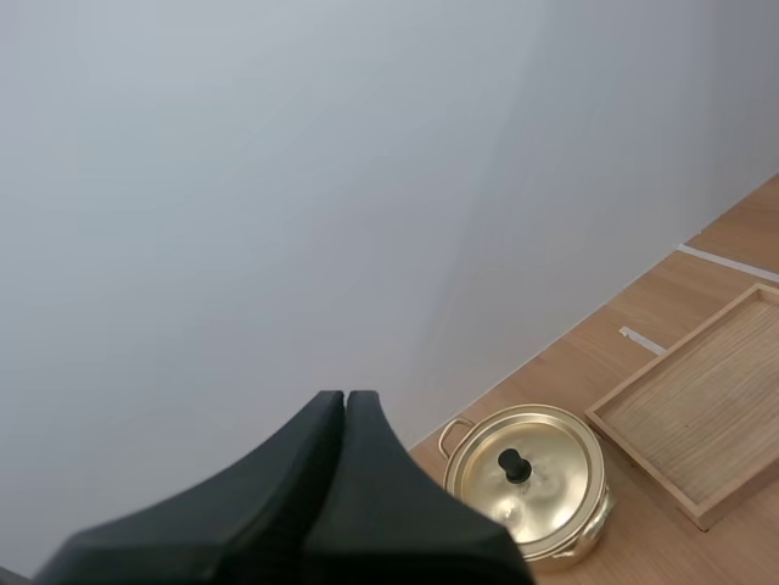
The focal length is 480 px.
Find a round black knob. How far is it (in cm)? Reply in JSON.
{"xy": [517, 468], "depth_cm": 47.1}
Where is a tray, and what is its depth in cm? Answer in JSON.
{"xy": [694, 417], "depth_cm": 49.3}
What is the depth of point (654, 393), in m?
0.537
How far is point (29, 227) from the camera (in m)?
0.430
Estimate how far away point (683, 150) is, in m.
0.634
